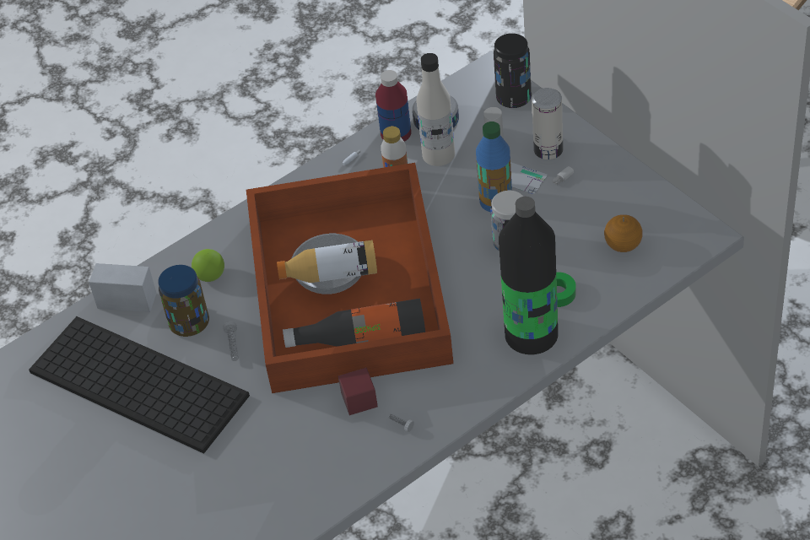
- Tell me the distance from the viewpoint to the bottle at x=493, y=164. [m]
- 3.00 m
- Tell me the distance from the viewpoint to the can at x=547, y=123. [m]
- 3.09 m
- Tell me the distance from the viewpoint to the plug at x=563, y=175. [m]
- 3.12 m
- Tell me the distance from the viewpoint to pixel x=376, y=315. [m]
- 2.87 m
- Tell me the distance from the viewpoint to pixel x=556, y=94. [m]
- 3.08 m
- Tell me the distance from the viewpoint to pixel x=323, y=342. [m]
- 2.88 m
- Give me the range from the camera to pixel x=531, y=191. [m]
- 3.11 m
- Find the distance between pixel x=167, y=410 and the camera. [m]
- 2.83 m
